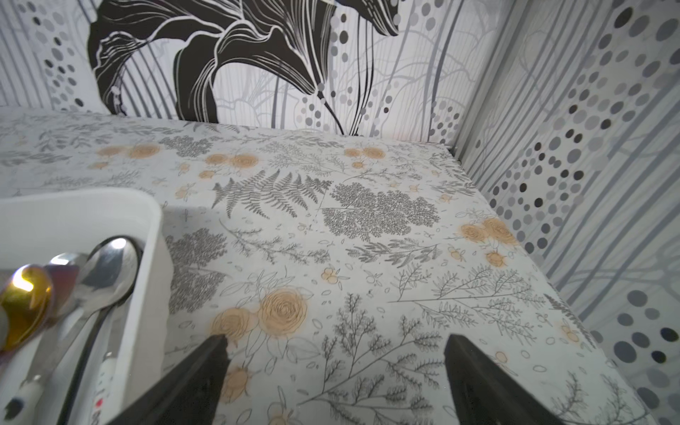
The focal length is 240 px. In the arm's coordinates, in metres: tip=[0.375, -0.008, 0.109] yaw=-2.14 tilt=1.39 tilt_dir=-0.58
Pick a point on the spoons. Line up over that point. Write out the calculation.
Spoons: at (107, 268)
Where the gripper would land: (323, 421)
Offset right in the image ≈ -0.177 m
Offset up in the image ≈ 0.077 m
Image right, in the arm's axes = (cos(yaw), sin(yaw)) = (cos(-2.14), sin(-2.14)) = (-0.539, -0.842)
Image up, in the arm's axes = (-sin(yaw), cos(yaw)) = (0.842, -0.539)
Move = offset right * image right + offset up * image up = -0.177 * (-0.539, -0.842) + 0.077 * (0.842, -0.539) = (0.160, 0.108) m
Goal = tip + move = (0.375, -0.008) + (0.160, 0.108) = (0.535, 0.100) m
Length of the move = sqrt(0.160^2 + 0.108^2) = 0.193 m
Lined up to begin with (within 0.02 m)? 0.193 >= 0.02, so no
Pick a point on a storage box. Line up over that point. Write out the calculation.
Storage box: at (154, 227)
Where the gripper would land: (323, 421)
Offset right in the image ≈ -0.125 m
Offset up in the image ≈ 0.077 m
Image right, in the arm's axes = (cos(yaw), sin(yaw)) = (cos(-2.14), sin(-2.14)) = (-0.539, -0.842)
Image up, in the arm's axes = (-sin(yaw), cos(yaw)) = (0.842, -0.539)
Move = offset right * image right + offset up * image up = -0.125 * (-0.539, -0.842) + 0.077 * (0.842, -0.539) = (0.132, 0.064) m
Goal = tip + move = (0.375, -0.008) + (0.132, 0.064) = (0.507, 0.056) m
Length of the move = sqrt(0.132^2 + 0.064^2) = 0.147 m
Lined up to begin with (within 0.02 m)? 0.147 >= 0.02, so no
